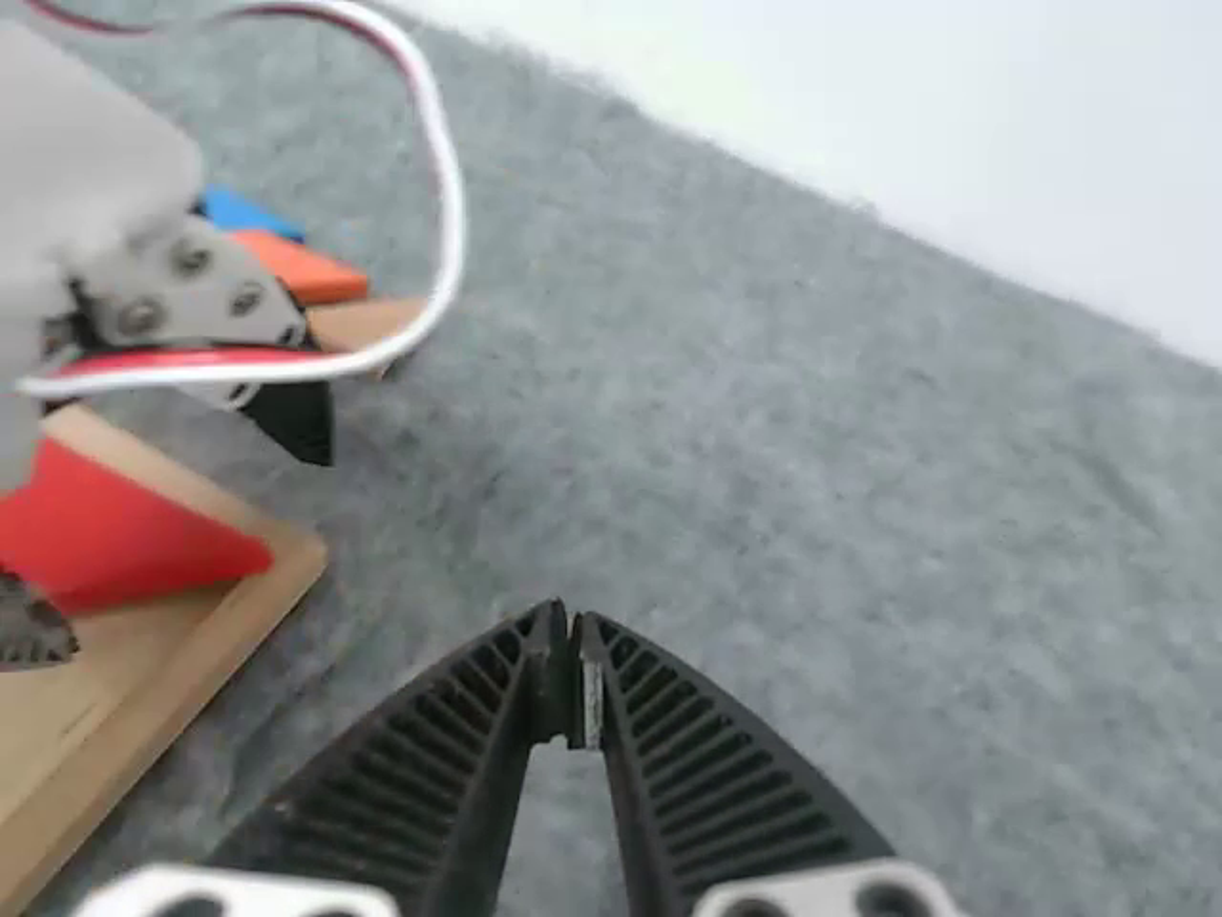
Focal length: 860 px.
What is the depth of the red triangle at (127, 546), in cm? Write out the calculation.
Physical size: about 2.8 cm
Edge pixels: (96, 611), (153, 494)
Apparent size = sqrt((153 - 96)^2 + (611 - 494)^2) = 130 px
Depth = focal length * physical size / apparent size = 860 * 2.8 / 130 = 18.5 cm
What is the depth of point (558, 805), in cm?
17.8
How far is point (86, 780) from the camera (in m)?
0.152
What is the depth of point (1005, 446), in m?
0.286
